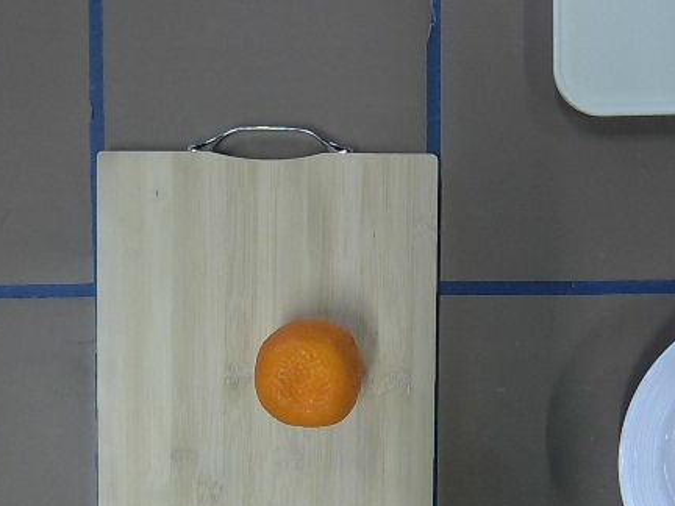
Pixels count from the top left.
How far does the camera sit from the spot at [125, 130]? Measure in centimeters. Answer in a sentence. The range from the camera to the spot at [125, 130] is 53.5 centimeters.
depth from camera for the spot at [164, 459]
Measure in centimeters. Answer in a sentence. The spot at [164, 459] appears at a camera distance of 52.4 centimeters.
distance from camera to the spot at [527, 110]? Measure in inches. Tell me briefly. The spot at [527, 110] is at a depth of 20.5 inches.
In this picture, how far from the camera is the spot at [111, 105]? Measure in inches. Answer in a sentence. The spot at [111, 105] has a depth from the camera of 21.1 inches.
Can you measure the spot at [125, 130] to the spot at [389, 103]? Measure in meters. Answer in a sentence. In the real scene, the spot at [125, 130] and the spot at [389, 103] are separated by 0.191 meters, point to point.
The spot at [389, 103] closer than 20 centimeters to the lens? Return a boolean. false
